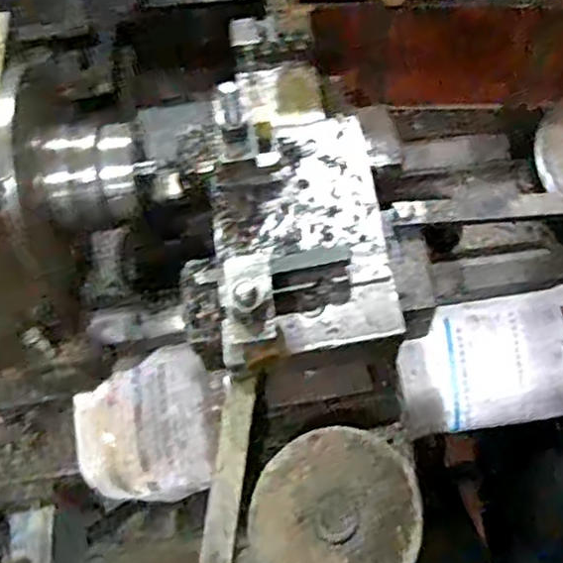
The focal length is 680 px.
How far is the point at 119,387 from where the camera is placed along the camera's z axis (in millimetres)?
613

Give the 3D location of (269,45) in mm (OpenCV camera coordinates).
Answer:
(-11, -204, 573)

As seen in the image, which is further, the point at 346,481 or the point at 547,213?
the point at 547,213

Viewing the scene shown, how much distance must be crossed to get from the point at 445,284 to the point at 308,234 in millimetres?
142

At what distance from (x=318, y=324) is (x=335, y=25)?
1.239ft

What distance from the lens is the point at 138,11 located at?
68.5 cm

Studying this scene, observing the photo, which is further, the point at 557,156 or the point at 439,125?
the point at 439,125

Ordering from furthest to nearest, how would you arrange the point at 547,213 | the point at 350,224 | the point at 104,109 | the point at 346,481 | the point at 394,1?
the point at 104,109, the point at 394,1, the point at 547,213, the point at 350,224, the point at 346,481

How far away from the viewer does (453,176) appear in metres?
0.58

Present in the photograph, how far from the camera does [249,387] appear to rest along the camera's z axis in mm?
446

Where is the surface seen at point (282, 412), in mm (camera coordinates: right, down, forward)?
(3, 84, 465)

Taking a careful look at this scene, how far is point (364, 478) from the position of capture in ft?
1.39

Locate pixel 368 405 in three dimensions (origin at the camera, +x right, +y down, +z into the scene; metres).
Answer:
(0.060, 0.083, 0.471)

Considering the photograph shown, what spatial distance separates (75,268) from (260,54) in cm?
23.1

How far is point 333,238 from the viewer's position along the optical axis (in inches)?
18.28

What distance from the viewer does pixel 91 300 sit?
22.53 inches

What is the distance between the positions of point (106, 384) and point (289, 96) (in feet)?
0.94

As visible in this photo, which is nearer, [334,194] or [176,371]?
[334,194]

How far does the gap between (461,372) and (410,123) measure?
303mm

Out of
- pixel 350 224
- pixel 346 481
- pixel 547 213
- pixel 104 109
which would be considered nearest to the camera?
pixel 346 481

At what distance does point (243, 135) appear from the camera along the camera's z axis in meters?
0.45

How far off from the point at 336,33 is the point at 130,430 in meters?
0.42

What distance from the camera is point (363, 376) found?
0.47 m
